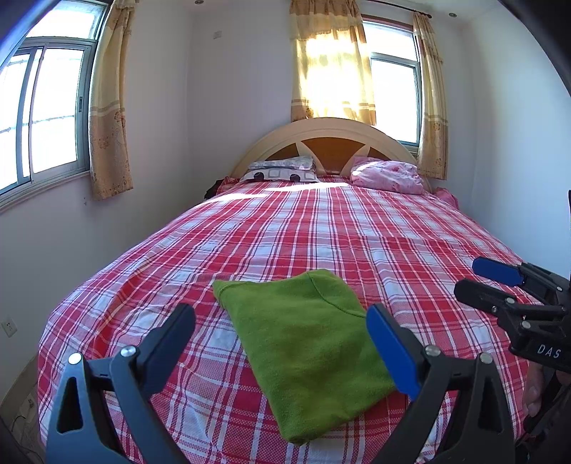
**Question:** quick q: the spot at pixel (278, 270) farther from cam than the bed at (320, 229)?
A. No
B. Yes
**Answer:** A

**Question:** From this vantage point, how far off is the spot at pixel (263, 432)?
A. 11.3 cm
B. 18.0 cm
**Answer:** B

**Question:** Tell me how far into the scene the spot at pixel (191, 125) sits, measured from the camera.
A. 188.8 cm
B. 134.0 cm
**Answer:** A

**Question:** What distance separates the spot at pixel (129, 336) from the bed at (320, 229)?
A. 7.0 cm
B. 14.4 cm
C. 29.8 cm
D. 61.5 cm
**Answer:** D

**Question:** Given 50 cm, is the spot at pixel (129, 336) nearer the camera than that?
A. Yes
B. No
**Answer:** A

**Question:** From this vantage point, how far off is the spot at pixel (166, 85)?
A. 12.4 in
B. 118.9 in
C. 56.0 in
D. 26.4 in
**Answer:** C

